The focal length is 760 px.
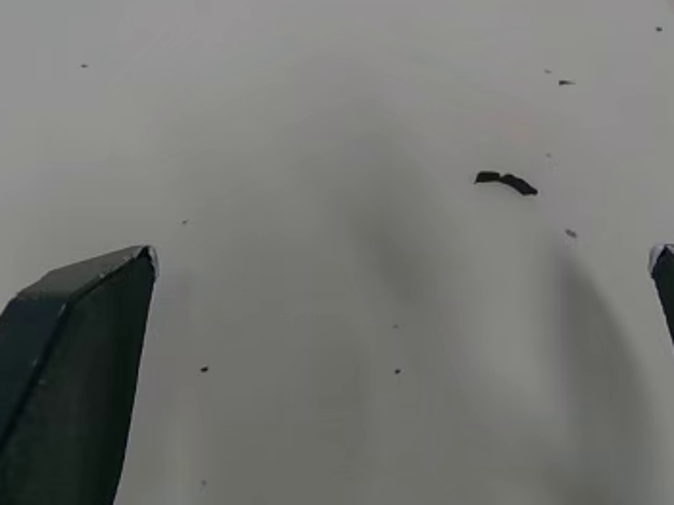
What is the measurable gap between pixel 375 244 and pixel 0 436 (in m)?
0.08

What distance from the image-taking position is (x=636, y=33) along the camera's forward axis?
0.15 metres

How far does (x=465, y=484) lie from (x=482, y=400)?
0.55 inches

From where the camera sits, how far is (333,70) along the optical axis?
14.8 centimetres

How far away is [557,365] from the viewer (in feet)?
0.42

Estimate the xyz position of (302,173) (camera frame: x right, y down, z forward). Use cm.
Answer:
(-0.6, -1.5, 14.1)

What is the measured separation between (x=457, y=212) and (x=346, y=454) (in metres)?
0.05

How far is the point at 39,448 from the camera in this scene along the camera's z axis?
6.6cm

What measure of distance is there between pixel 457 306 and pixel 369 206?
2.4cm

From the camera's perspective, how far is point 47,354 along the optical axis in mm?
69

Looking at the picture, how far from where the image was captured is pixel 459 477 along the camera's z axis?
0.403 feet

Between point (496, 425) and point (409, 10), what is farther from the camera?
point (409, 10)

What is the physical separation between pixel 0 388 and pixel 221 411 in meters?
0.06

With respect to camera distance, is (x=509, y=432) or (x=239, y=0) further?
(x=239, y=0)

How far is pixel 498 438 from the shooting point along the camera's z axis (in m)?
0.12

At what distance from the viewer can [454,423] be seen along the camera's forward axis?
12.6 centimetres

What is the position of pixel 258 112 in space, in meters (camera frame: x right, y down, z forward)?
(-0.015, -0.027, 0.145)

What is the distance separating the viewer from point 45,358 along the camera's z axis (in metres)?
0.07

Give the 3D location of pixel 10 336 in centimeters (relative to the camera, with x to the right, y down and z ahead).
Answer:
(-3.0, 0.8, 7.1)
